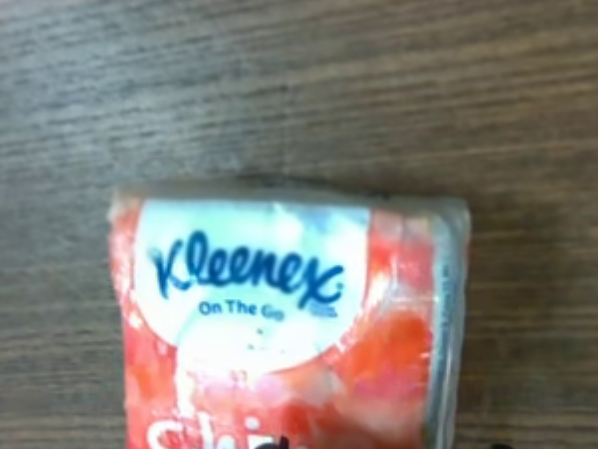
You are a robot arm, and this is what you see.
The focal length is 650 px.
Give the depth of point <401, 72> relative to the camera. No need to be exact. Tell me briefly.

Seen from the camera, point <401, 72> lies at a depth of 0.11m.

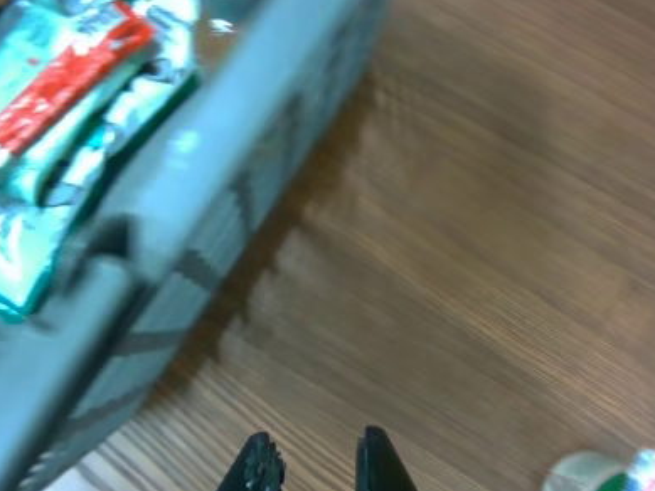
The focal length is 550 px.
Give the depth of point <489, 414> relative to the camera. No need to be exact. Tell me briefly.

Seen from the camera, point <489, 414> lies at a depth of 0.37m.

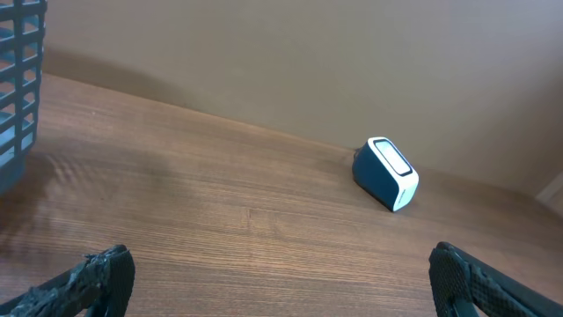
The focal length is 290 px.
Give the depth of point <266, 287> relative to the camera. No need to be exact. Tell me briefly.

Seen from the camera, point <266, 287> lies at a depth of 0.29m.

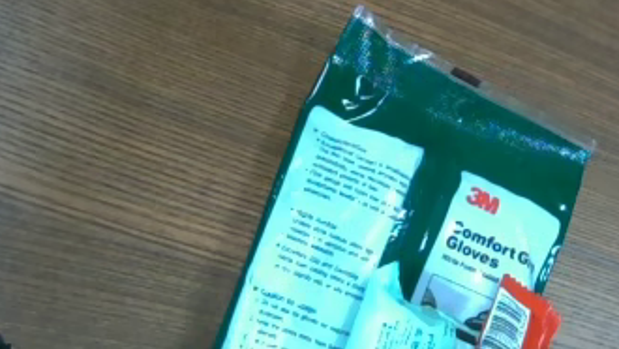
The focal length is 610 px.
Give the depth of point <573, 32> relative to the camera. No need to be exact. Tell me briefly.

Seen from the camera, point <573, 32> lies at a depth of 0.31m.

